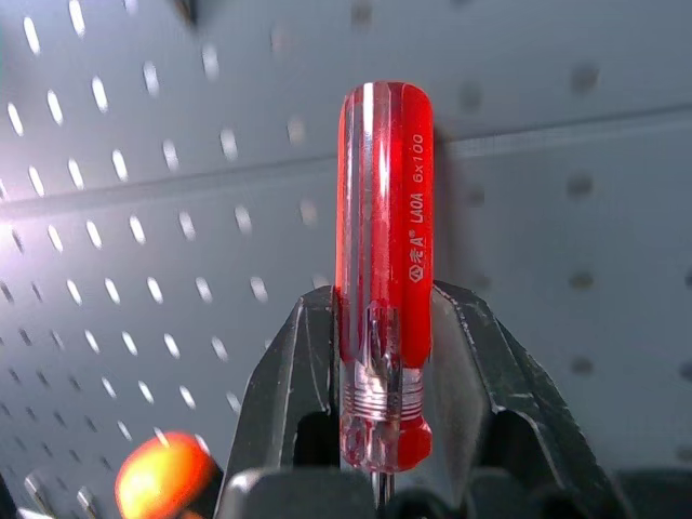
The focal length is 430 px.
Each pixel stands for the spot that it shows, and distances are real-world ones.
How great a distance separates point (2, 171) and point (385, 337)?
0.181m

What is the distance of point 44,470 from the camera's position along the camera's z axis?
235 mm

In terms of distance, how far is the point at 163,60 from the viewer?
5.10 inches

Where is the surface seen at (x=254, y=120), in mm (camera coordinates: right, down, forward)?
(-27, -41, 125)

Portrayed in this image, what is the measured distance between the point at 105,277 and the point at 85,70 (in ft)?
0.252

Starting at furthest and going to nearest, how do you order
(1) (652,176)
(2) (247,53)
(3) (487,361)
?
(2) (247,53), (1) (652,176), (3) (487,361)

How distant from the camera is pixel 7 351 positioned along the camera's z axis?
0.213 metres

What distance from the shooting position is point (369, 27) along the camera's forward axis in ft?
0.345

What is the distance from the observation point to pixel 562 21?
9.0cm

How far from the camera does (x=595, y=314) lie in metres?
0.105

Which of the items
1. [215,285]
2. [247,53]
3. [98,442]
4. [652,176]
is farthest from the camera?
[98,442]

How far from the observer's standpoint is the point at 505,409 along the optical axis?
6.2cm

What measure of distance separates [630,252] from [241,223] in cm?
10.8

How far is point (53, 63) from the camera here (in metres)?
0.146

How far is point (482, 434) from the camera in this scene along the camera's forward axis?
64mm

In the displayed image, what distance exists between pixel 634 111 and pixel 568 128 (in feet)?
0.042

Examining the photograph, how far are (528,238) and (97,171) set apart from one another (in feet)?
0.485

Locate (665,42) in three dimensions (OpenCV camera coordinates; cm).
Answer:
(6.4, -4.4, 8.5)

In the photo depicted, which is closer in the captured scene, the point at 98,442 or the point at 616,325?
the point at 616,325

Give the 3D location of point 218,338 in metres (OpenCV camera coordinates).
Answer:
(-0.046, 0.028, 0.155)

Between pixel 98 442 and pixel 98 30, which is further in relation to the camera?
pixel 98 442

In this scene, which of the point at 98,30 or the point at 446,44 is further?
the point at 98,30
